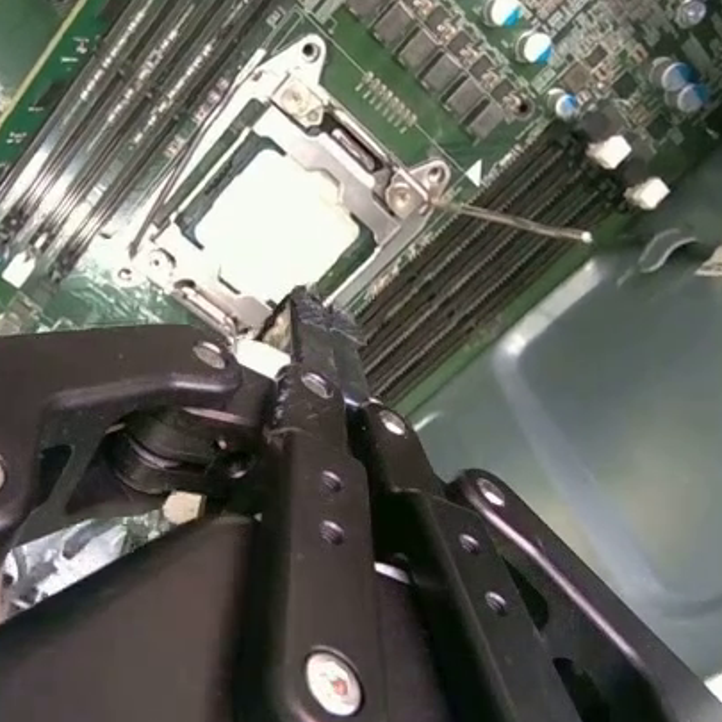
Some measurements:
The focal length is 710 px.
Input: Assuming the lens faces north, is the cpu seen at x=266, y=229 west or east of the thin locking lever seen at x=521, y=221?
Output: west
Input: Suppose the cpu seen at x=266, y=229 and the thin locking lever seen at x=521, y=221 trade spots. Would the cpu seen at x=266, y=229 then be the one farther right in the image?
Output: yes
